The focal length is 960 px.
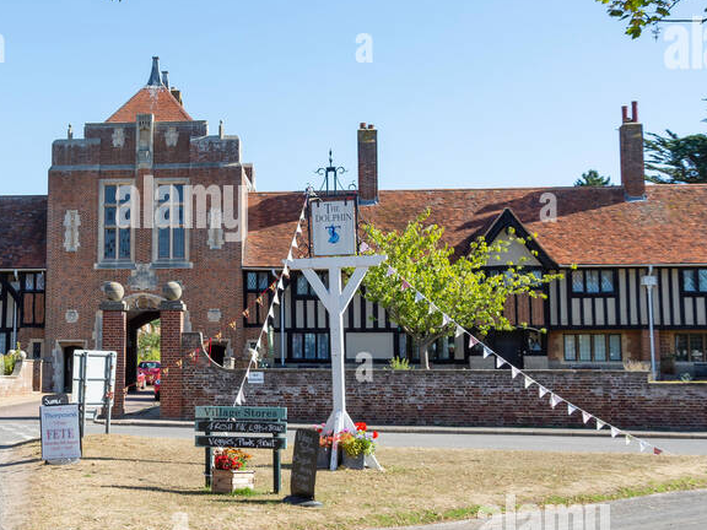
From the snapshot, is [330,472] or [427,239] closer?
[330,472]

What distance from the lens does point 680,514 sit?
44.4 ft

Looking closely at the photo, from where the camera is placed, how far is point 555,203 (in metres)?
42.7

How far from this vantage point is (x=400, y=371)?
28.9 meters

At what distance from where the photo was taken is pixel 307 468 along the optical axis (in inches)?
514

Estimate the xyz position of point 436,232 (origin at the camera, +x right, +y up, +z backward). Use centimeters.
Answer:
(290, 118, -3627)

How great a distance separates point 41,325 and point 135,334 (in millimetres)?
7455

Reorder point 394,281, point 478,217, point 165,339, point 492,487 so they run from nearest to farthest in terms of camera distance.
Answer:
point 492,487
point 165,339
point 394,281
point 478,217

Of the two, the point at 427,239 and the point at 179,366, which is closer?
the point at 179,366

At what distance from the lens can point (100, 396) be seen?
19956 millimetres

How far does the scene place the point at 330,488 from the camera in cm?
1439

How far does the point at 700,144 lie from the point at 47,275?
153 feet

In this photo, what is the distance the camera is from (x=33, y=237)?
40637mm

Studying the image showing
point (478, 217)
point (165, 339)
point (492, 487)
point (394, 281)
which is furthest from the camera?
point (478, 217)

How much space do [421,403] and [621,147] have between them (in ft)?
62.9

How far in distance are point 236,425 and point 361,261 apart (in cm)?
402

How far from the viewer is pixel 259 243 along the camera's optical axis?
40842mm

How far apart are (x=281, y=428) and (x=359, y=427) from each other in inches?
122

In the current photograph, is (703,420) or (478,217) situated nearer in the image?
(703,420)

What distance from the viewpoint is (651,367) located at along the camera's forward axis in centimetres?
3797

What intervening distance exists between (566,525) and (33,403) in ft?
85.9

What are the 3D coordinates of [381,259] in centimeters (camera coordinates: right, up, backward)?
(43, 9, -1707)

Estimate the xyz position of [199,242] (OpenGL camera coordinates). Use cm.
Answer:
(-649, 94, -3980)
